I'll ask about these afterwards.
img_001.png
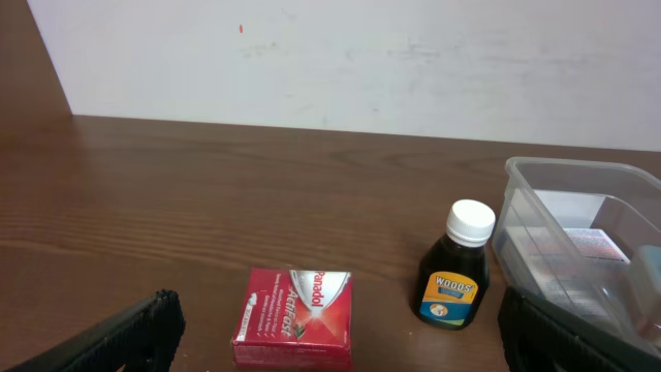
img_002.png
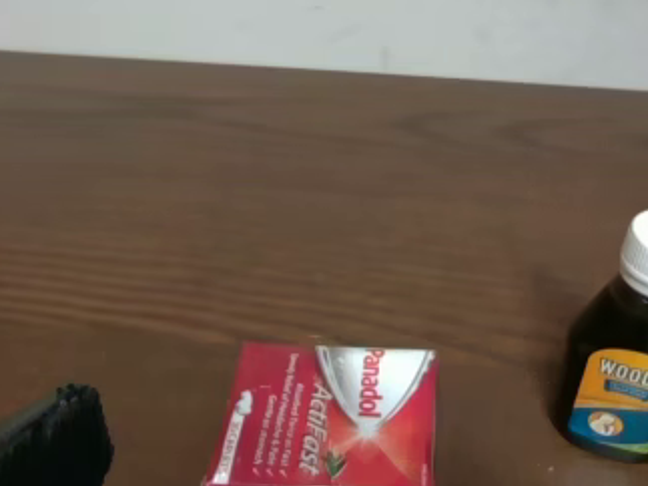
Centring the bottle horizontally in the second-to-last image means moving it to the left.
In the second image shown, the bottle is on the right.
